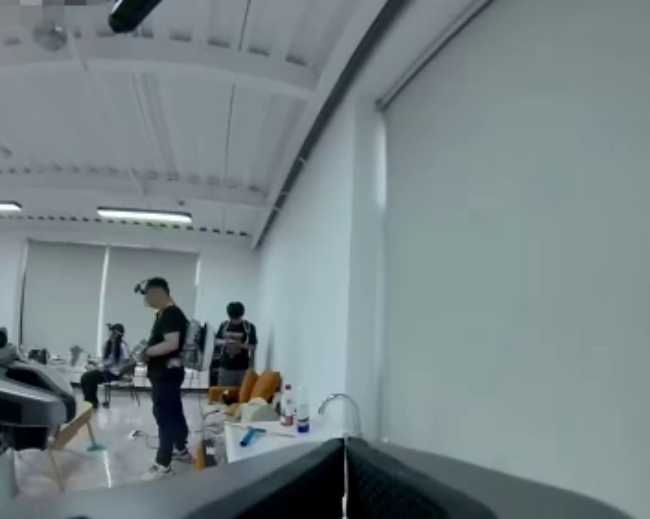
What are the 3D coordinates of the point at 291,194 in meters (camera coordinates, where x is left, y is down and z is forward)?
(0.348, -0.685, 2.912)

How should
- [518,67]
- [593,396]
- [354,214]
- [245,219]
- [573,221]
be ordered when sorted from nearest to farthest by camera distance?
[593,396], [573,221], [518,67], [354,214], [245,219]

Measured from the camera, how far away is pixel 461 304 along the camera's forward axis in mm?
834

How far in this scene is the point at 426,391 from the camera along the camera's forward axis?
2.980 feet

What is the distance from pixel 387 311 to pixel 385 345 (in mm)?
156

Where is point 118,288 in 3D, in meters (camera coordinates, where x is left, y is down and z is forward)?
(3.542, 0.391, 4.233)

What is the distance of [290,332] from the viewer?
224.1cm

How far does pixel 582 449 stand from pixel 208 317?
16.102ft

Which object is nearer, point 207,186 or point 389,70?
point 389,70

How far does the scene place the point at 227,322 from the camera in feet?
10.134

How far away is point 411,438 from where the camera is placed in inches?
36.29

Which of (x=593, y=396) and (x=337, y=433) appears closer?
(x=593, y=396)

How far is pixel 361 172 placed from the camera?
4.660 ft

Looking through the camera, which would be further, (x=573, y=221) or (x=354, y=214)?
(x=354, y=214)

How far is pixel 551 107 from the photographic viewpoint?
1.940ft

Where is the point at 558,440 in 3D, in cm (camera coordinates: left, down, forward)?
(-54.2, 40.9, 42.9)

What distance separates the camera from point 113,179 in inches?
114.85

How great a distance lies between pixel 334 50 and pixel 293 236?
1522mm

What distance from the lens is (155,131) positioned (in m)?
2.289

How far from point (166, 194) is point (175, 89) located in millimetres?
1563

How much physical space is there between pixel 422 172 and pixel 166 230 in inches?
183.45

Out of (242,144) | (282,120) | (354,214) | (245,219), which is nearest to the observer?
(354,214)

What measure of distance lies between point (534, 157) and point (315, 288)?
4.434 feet
